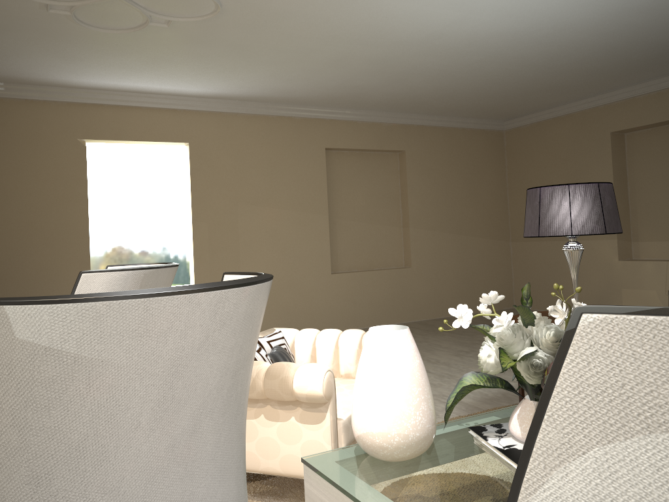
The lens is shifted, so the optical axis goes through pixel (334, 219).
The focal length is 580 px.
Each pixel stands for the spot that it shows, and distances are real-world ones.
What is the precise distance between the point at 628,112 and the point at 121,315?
627cm

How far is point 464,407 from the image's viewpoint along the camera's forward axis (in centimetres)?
324

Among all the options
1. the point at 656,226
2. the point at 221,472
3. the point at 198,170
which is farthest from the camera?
the point at 656,226

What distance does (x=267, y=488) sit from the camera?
2.26 metres

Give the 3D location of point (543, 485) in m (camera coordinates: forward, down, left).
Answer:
(0.31, 0.14, -0.11)

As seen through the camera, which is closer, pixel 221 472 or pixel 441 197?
pixel 221 472

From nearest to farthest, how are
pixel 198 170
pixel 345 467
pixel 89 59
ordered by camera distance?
pixel 89 59, pixel 198 170, pixel 345 467

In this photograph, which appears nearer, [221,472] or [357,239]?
[221,472]

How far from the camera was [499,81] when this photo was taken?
538cm

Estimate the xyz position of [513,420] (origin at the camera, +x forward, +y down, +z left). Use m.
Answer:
(1.70, 0.59, -0.53)

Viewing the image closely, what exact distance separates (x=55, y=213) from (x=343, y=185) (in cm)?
288

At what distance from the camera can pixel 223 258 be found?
5.54 metres

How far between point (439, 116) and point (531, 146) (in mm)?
1189

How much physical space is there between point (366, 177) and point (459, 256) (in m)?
1.51

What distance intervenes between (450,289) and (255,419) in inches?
198

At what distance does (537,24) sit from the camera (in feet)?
12.9

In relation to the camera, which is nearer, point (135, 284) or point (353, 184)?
point (135, 284)

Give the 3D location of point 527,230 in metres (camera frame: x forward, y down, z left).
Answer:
(2.97, 0.05, -0.99)

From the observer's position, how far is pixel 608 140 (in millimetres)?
6039

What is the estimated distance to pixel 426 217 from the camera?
6.70 meters

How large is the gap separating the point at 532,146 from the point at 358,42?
3588 mm

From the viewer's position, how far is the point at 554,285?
5.10ft

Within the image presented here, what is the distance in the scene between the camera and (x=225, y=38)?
12.9 feet
